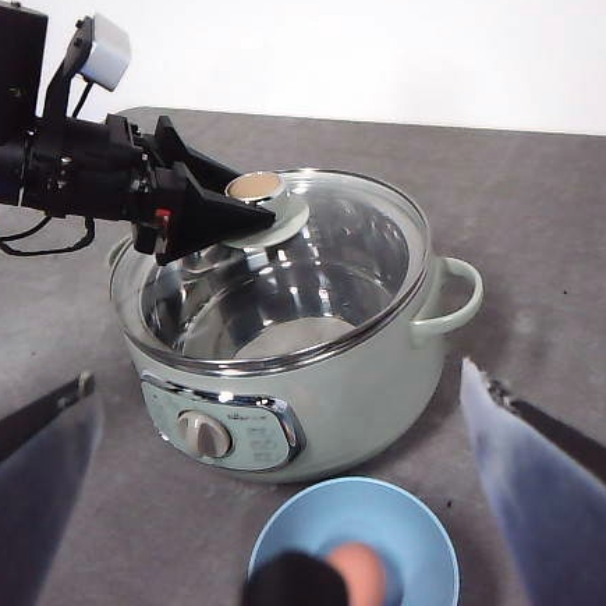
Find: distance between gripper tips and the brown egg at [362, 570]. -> Close to 283 mm.
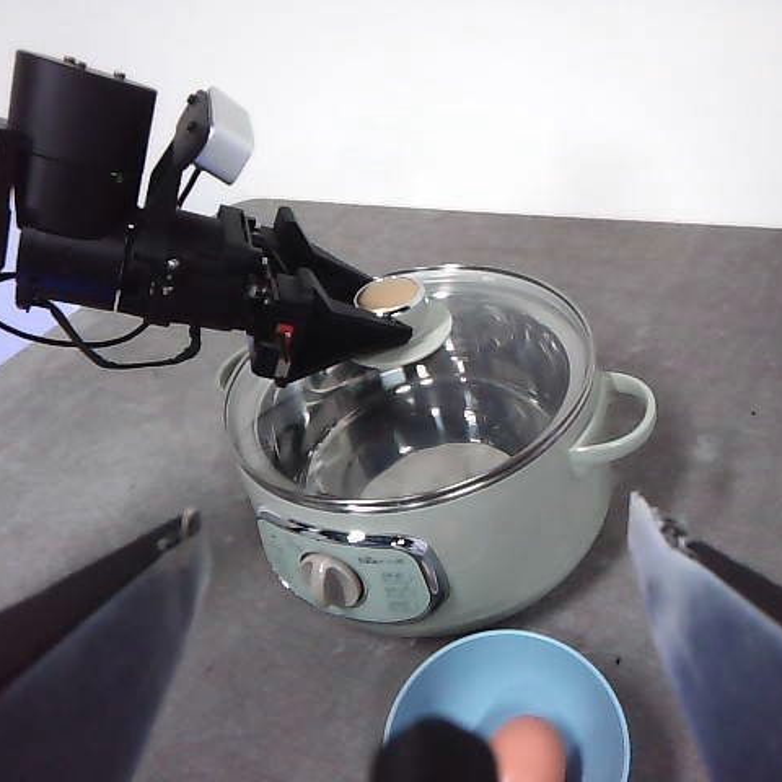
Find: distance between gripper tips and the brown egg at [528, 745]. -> Close to 284 mm.
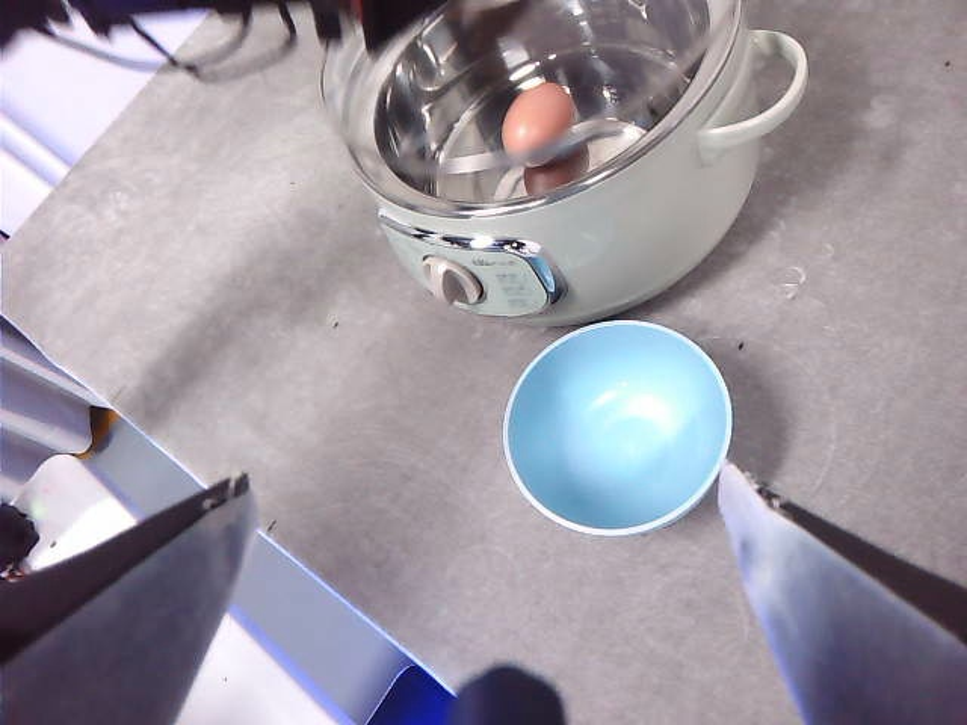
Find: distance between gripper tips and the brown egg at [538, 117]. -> Close to 348 mm.
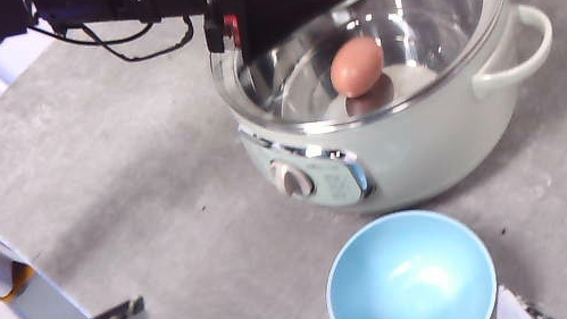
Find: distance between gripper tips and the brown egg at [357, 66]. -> Close to 346 mm.
